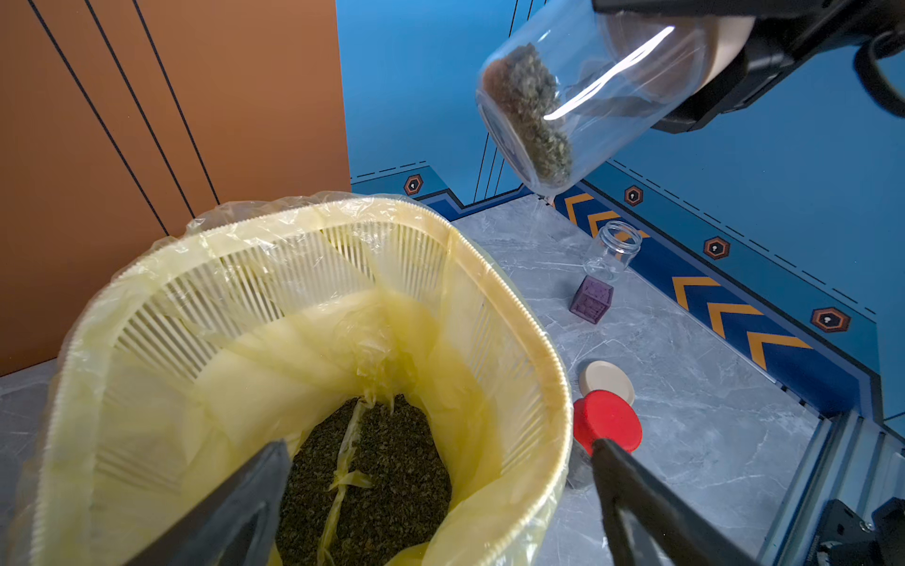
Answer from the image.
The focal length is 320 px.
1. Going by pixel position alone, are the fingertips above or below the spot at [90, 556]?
above
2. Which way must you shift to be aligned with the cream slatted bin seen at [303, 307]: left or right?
left
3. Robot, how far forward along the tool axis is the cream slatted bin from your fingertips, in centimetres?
18.2 centimetres
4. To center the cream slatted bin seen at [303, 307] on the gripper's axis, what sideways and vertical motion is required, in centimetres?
left 12.6 centimetres and down 6.4 centimetres
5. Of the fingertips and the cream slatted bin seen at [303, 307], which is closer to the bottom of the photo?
the fingertips
